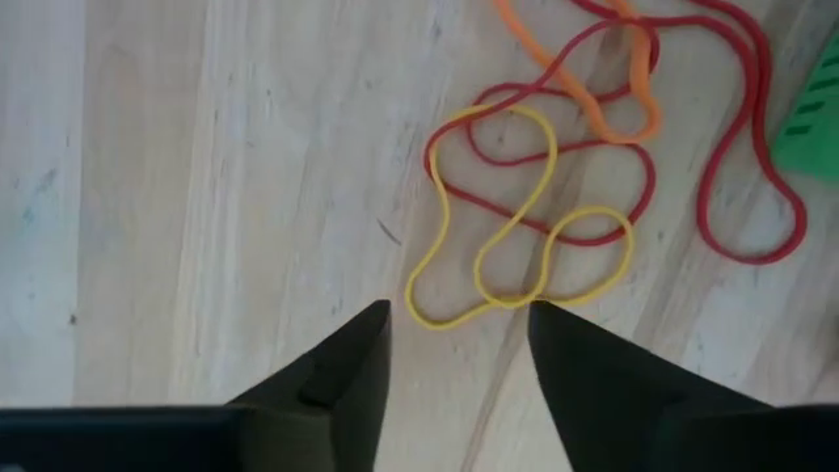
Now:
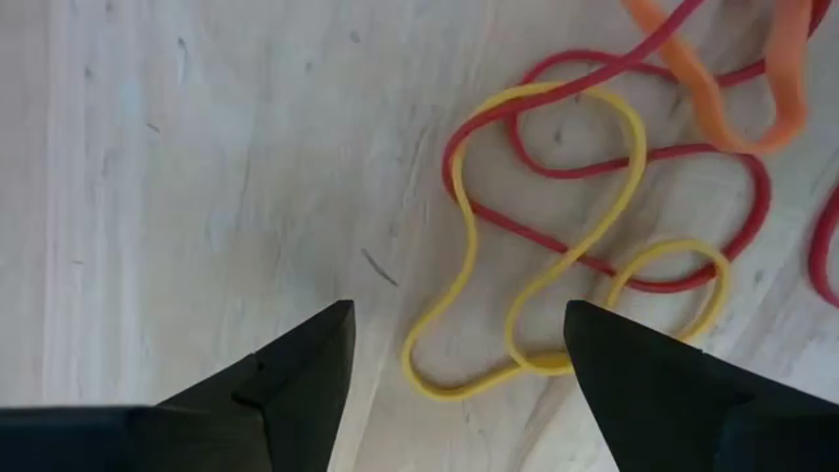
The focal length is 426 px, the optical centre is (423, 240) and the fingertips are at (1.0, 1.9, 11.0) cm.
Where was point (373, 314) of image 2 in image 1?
[385, 266]
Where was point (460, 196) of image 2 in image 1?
[437, 180]
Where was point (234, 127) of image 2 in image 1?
[296, 143]
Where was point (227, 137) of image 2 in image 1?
[292, 149]
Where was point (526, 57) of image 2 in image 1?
[474, 89]
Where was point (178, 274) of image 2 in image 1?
[262, 239]
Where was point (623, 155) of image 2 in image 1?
[545, 149]
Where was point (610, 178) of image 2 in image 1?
[538, 165]
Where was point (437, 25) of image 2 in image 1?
[418, 73]
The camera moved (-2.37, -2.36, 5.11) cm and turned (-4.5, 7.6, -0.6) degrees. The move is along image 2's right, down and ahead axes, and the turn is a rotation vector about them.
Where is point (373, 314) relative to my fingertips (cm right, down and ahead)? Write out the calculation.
Match in image 1: (385, 266)
Lens distortion: small
Without the rotation = (385, 266) rotated by (4.5, -7.6, 0.6) degrees = (327, 232)
Shift in y = 232 − 314 = -82 px
Pixels from centre = 232 − 240 = -8 px
Depth = (focal length × move down − pixels from centre × move ahead) ÷ shift = (426 × (-2.36) − (-8) × 5.11) ÷ (-82) = (-1005.36 − (-40.88)) ÷ (-82) = -964.48 ÷ (-82) = 11.8 cm
Right of the camera = (x − centre x) × depth ÷ focal length = (373 − 423) × 11.8 ÷ 426 = -1.4 cm
Down from the camera = (y − centre y) × depth ÷ focal length = (314 − 240) × 11.8 ÷ 426 = 2.0 cm
Offset = (right, down, depth) − fingertips = (-1.4, 2.0, 11.8) − (1.0, 1.9, 11.0) = (-2.4, 0.1, 0.8) cm
Between the fingers? maybe
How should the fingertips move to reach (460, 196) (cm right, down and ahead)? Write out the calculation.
Match in image 1: (437, 180)
Lens distortion: small
Without the rotation = (437, 180) rotated by (4.5, -7.6, 0.6) degrees = (381, 145)
Shift in x = 381 − 460 = -79 px
Pixels from centre = 381 − 423 = -42 px
Depth = (focal length × move right − pixels from centre × move ahead) ÷ shift = (426 × (-2.37) − (-42) × 5.11) ÷ (-79) = (-1009.62 − (-214.62)) ÷ (-79) = -795 ÷ (-79) = 10.1 cm
Right of the camera = (x − centre x) × depth ÷ focal length = (460 − 423) × 10.1 ÷ 426 = 0.9 cm
Down from the camera = (y − centre y) × depth ÷ focal length = (196 − 240) × 10.1 ÷ 426 = -1.0 cm
Offset = (right, down, depth) − fingertips = (0.9, -1.0, 10.1) − (1.0, 1.9, 11.0) = (-0.1, -2.9, -0.9) cm
Between the fingers? no
